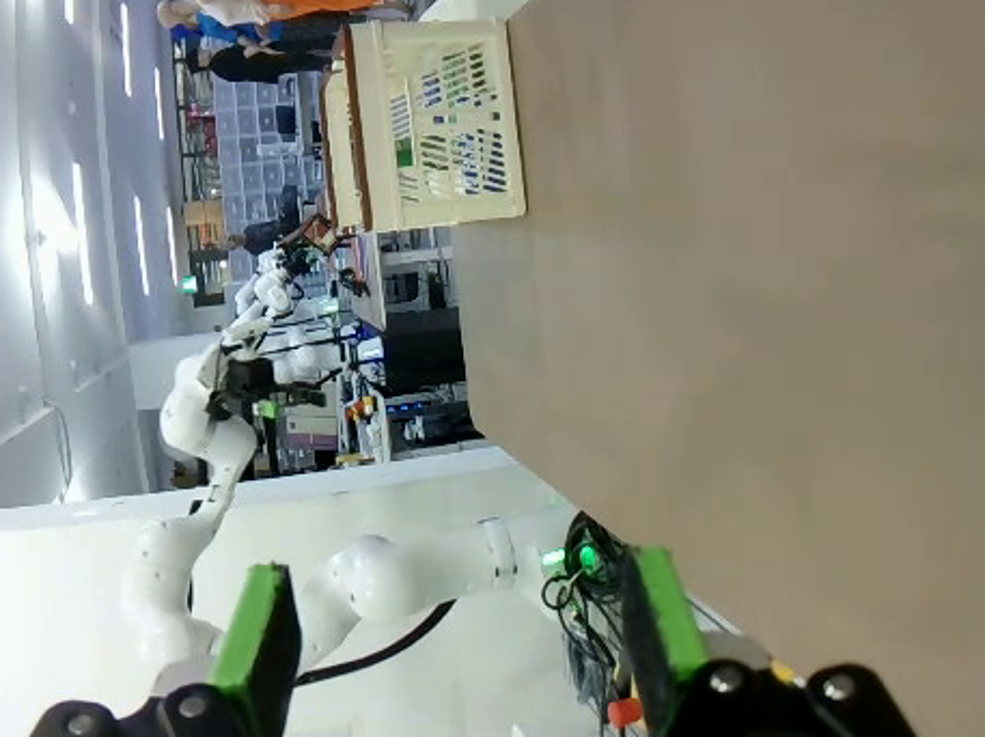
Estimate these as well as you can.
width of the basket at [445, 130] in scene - 7.1 inches
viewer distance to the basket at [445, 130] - 33.9 inches
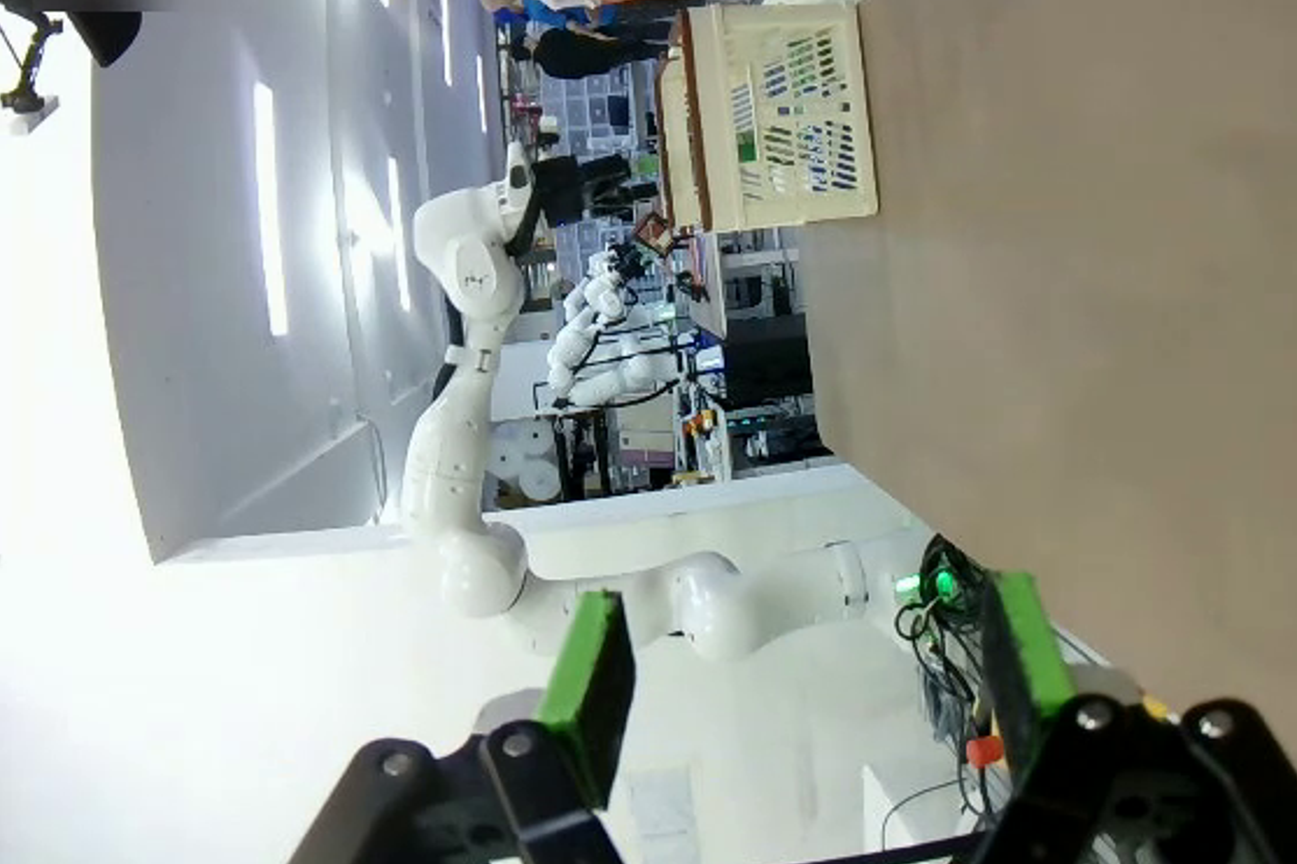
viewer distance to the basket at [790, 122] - 33.9 inches
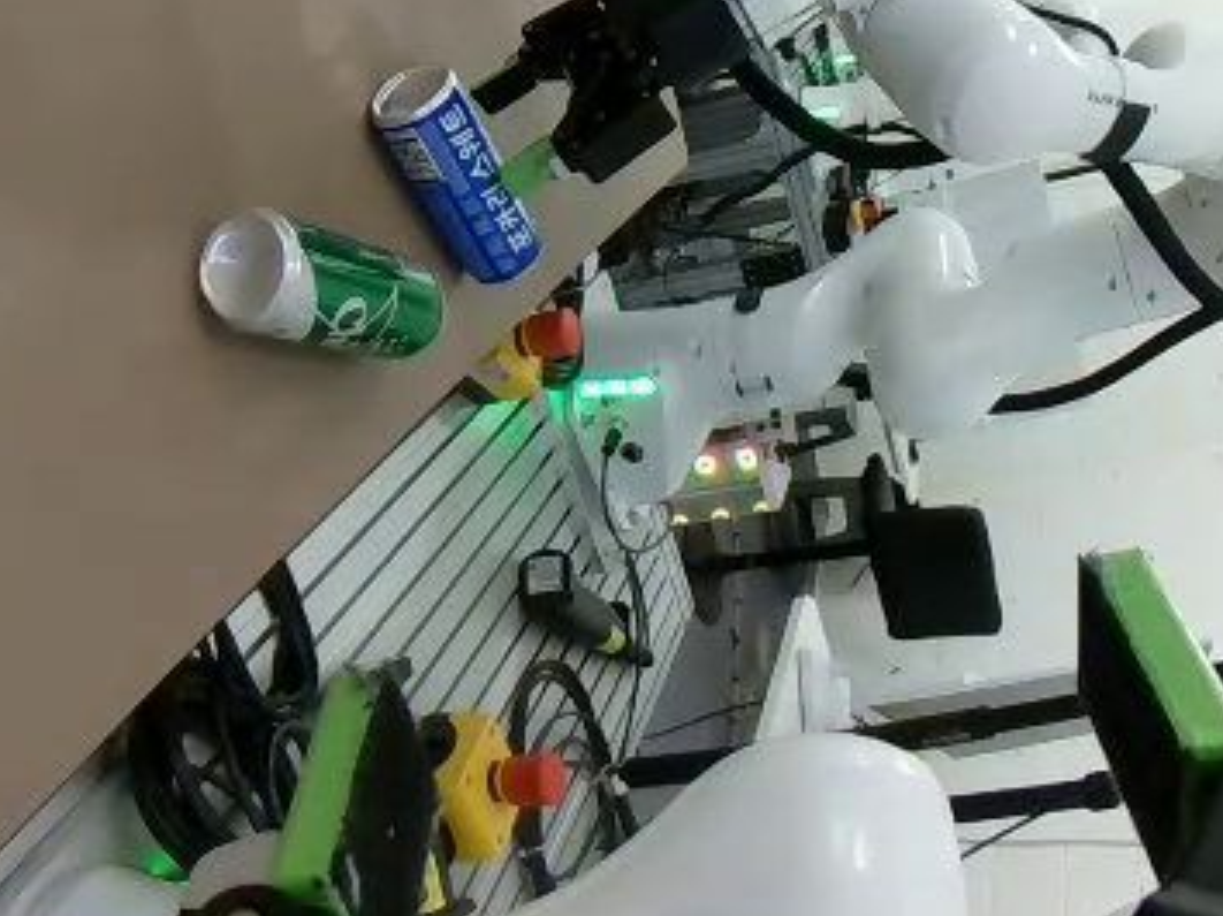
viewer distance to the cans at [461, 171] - 26.9 inches
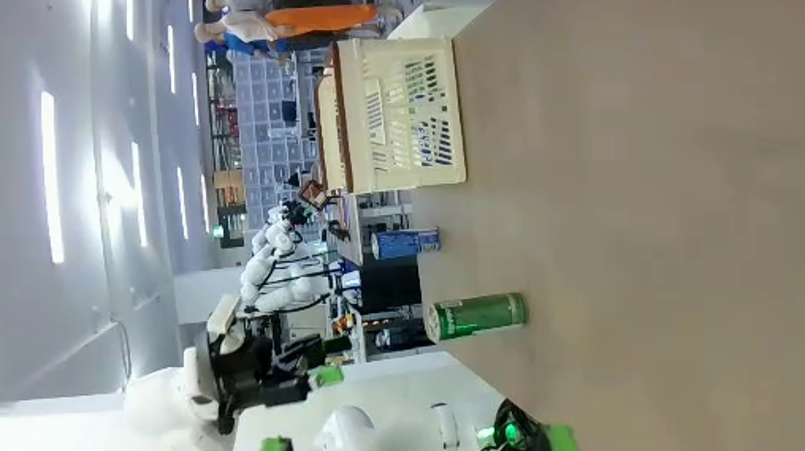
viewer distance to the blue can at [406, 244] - 41.5 inches
